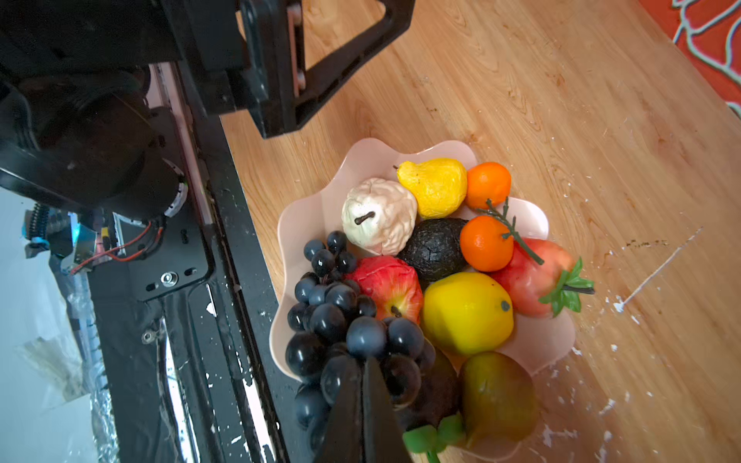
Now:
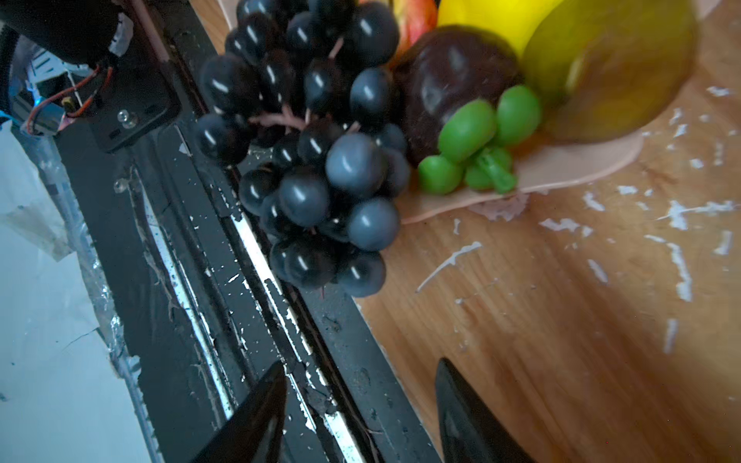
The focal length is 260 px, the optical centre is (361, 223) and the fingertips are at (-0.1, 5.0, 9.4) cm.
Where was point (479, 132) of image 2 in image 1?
[427, 444]
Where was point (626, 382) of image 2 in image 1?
out of view
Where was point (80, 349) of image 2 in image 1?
out of view
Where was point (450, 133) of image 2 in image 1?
[413, 440]
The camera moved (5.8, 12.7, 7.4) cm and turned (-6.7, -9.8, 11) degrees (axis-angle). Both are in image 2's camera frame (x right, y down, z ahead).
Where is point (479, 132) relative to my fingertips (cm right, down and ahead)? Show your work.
Same point in image 1: (427, 444)
Lens distortion: small, but non-square pixels can throw off triangulation
Depth ≈ 9.1 cm
Right of the camera ≈ 4.1 cm
Down from the camera ≈ -3.0 cm
Offset = (right, down, depth) - fingertips = (4.1, -3.0, 9.1) - (-0.1, 5.0, 9.4) = (4.2, -8.0, -0.3) cm
Between the fingers? no
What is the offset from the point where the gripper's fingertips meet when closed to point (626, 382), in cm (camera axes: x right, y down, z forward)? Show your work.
Same point in image 1: out of view, so can't triangulate
Depth ≈ 14.8 cm
Right of the camera ≈ 15.1 cm
Down from the camera ≈ 8.5 cm
Offset = (right, down, depth) - fingertips = (15.1, 8.5, 14.8) - (-0.1, 5.0, 9.4) = (15.2, 3.5, 5.4) cm
Between the fingers? no
